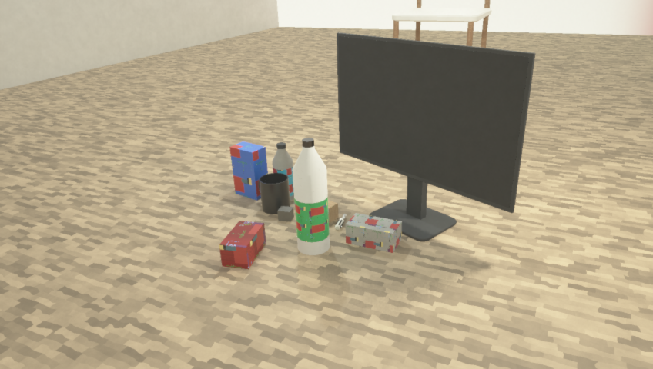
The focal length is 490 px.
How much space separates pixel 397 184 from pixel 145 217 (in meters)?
0.843

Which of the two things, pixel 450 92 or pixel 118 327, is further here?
pixel 450 92

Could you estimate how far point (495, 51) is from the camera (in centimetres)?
110.5

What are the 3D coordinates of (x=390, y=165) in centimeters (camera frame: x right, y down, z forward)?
(19.0, -5.6, 146.7)

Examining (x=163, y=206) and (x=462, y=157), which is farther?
(x=163, y=206)

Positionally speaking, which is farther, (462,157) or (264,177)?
(264,177)

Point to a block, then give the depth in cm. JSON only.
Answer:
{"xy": [286, 214], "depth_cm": 148.1}

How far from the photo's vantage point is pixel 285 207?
4.941 feet

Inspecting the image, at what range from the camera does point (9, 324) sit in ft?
3.598

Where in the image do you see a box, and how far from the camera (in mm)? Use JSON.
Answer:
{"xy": [373, 232], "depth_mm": 1310}

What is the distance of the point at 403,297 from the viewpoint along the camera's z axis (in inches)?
44.74

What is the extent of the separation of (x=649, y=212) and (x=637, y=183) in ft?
0.730

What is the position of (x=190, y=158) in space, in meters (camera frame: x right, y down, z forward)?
(-0.558, -0.106, 2.018)

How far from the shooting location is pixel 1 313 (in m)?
1.135

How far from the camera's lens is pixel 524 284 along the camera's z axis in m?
1.165

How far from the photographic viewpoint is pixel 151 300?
1157 millimetres

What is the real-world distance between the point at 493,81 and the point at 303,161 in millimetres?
489

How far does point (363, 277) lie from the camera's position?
121.1 centimetres

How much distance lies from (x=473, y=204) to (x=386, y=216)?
295 millimetres
